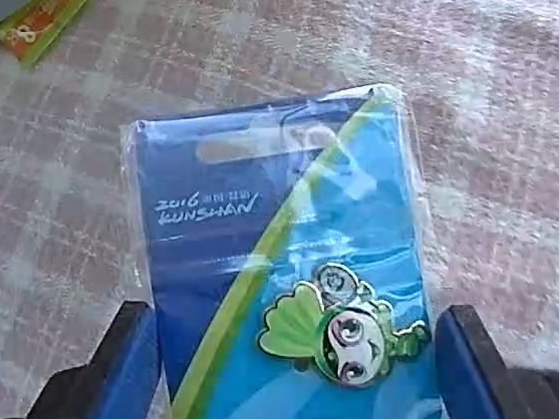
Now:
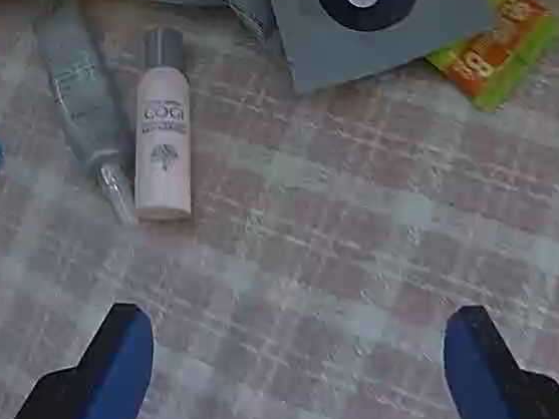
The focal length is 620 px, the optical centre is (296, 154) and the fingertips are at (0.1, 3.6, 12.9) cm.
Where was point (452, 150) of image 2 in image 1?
[2, 101]
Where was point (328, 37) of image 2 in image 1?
out of view
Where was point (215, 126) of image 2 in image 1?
out of view
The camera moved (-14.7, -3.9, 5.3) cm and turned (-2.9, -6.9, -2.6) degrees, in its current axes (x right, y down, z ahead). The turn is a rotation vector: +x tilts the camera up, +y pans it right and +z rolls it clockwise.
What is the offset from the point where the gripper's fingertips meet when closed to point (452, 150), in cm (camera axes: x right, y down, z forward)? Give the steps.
In image 1: (2, 101)
Lens distortion: too large to triangulate
Depth ≈ 20.4 cm
Right of the camera = (x - centre x) × depth / focal length = (452 - 296) × 20.4 / 620 = 5.1 cm
Down from the camera = (y - centre y) × depth / focal length = (150 - 154) × 20.4 / 620 = -0.1 cm
Offset = (right, down, depth) - fingertips = (5.1, -0.1, 20.4) - (0.1, 3.6, 12.9) = (5.0, -3.7, 7.5) cm
Would closing now pinch that exact spot? no
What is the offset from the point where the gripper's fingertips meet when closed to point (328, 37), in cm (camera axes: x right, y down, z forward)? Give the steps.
In image 1: out of view, so can't triangulate
Depth ≈ 20.9 cm
Right of the camera = (x - centre x) × depth / focal length = (328 - 296) × 20.9 / 620 = 1.1 cm
Down from the camera = (y - centre y) × depth / focal length = (37 - 154) × 20.9 / 620 = -3.9 cm
Offset = (right, down, depth) - fingertips = (1.1, -3.9, 20.9) - (0.1, 3.6, 12.9) = (1.0, -7.5, 8.0) cm
Would closing now pinch that exact spot? no
